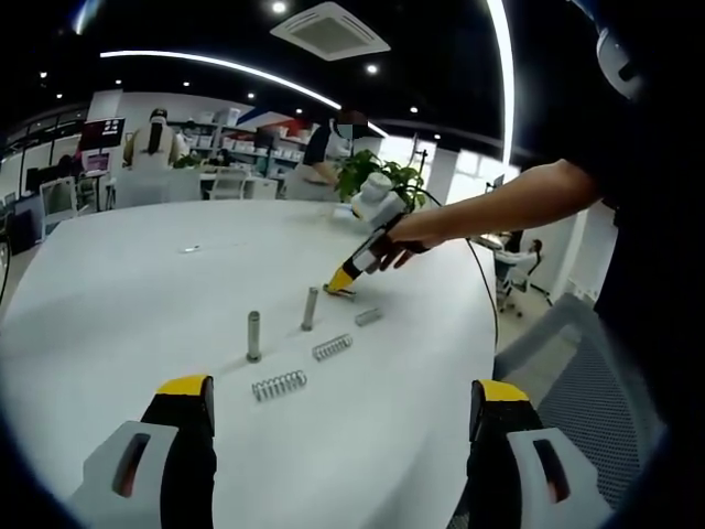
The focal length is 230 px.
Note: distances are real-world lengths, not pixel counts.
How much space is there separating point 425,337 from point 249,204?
3.370ft

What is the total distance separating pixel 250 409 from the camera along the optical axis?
0.163 meters

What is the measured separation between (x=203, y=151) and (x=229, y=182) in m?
2.517

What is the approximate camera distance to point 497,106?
96.06 inches

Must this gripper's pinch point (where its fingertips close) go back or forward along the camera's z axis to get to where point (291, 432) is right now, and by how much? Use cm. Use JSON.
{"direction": "forward", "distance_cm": 3.8}

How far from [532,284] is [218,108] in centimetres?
785.3

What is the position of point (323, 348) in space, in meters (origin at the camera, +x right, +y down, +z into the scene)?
(-0.029, 0.086, 0.256)

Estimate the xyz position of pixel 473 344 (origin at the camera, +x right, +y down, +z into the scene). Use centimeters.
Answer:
(20.4, 11.6, 33.1)

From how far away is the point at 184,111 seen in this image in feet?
10.176

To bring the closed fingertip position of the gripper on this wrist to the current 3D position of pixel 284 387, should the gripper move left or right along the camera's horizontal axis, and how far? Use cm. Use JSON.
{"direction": "left", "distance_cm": 6.3}

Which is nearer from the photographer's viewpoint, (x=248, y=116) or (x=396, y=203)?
(x=396, y=203)

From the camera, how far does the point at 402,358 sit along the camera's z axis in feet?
0.901

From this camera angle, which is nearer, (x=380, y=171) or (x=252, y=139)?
(x=380, y=171)

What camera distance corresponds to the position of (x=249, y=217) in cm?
77.4

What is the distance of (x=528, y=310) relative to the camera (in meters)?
2.864

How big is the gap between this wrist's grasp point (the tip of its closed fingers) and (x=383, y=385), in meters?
0.132

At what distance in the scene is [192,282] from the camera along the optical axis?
0.313 metres

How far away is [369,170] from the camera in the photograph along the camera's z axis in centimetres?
81.1

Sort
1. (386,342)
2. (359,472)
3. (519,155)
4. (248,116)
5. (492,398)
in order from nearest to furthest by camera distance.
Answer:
(492,398), (359,472), (386,342), (519,155), (248,116)

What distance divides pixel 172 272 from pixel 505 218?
1.750 ft

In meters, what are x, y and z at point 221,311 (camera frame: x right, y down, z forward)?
(-0.168, 0.050, 0.275)

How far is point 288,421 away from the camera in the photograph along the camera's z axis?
0.535 feet

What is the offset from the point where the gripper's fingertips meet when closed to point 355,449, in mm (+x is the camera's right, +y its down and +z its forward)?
(2, 84, 35)

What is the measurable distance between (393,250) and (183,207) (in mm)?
873

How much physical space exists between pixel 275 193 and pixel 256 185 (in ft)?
2.456

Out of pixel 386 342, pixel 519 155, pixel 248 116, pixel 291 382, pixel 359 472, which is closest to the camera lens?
pixel 359 472

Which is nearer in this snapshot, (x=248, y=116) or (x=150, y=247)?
(x=150, y=247)
